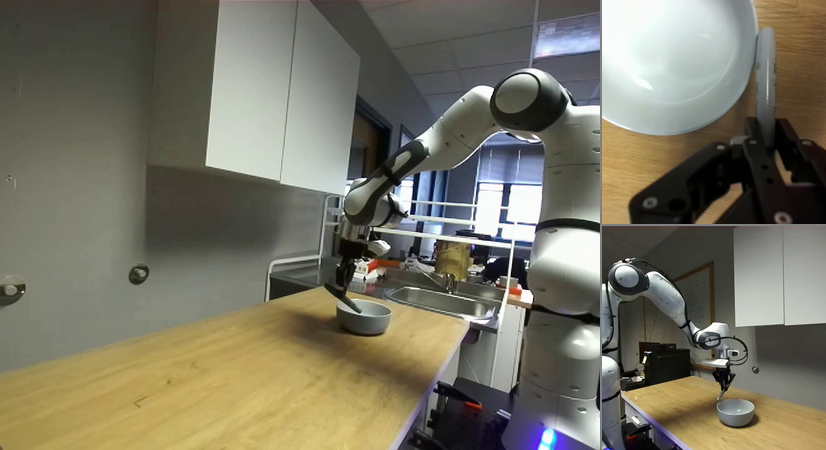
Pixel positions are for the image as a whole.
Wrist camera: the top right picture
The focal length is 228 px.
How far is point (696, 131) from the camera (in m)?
0.30
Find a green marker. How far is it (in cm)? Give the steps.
Location: (766, 78)
Edge pixels: (765, 28), (766, 146)
Size in the image = √((766 - 765)² + (146 - 28)²) = 118 px
Physical size ≈ 8.9 cm
Depth = focal length · physical size / size in the image = 228 · 8.9 / 118 = 17.2 cm
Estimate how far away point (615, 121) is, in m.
0.22
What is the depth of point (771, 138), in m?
0.16
